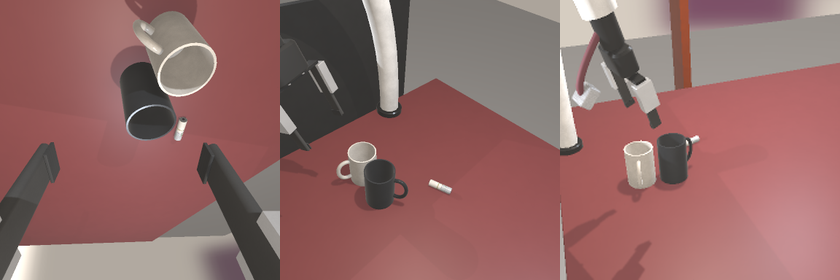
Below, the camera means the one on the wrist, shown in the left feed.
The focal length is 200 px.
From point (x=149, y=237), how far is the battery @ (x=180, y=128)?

About 1.094 m.

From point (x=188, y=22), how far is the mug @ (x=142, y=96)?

About 0.112 m.

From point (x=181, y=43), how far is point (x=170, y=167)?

About 0.455 m.

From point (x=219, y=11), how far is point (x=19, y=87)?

About 0.347 m.

